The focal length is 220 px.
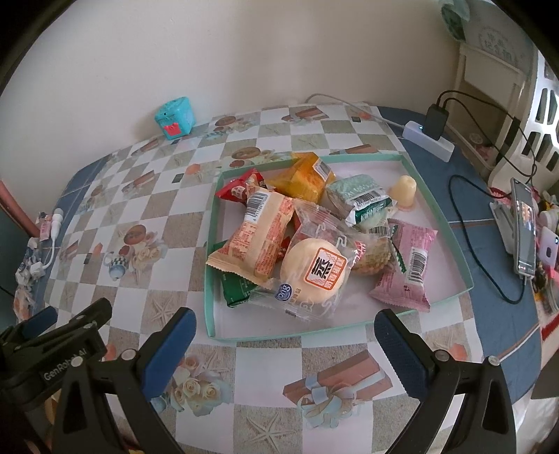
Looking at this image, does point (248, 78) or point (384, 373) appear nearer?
point (384, 373)

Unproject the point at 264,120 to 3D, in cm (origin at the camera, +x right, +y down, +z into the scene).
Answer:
(-4.4, -28.8, 43.0)

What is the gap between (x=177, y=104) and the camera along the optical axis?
0.386 meters

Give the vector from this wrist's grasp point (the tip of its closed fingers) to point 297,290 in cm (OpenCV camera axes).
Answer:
(1.0, -0.1, 3.9)

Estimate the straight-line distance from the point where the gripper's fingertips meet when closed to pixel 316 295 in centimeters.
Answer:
4.8

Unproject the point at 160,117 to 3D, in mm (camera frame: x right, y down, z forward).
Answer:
(-290, -304, 381)

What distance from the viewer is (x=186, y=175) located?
14.01 inches

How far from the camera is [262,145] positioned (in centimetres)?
37.4

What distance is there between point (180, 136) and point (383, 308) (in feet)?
1.835

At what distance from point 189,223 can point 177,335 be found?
9.52 inches

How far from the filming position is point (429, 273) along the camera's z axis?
21.5 centimetres

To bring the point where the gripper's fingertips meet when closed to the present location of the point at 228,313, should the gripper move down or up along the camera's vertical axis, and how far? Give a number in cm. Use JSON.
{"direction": "down", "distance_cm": 3.6}

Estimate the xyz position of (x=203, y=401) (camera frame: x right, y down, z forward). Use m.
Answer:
(-0.083, 0.161, 0.169)

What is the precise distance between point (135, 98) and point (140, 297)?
54.8 centimetres

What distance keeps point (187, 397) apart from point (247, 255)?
170mm

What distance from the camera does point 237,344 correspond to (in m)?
0.203

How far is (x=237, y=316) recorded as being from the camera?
21.7cm

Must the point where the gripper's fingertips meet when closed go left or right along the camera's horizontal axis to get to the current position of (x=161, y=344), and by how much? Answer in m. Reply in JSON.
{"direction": "left", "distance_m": 0.050}

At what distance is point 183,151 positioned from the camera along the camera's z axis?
1.337ft

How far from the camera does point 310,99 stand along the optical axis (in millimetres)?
451

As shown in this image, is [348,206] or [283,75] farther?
[283,75]

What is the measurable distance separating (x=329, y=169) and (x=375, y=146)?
0.522 feet

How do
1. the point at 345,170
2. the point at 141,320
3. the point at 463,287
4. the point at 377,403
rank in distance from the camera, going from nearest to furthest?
the point at 377,403 → the point at 463,287 → the point at 141,320 → the point at 345,170

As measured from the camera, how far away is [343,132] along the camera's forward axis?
0.376 metres

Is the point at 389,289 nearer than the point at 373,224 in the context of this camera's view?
Yes

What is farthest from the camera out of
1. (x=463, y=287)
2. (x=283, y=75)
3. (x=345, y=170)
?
(x=283, y=75)

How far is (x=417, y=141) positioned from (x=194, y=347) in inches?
20.57
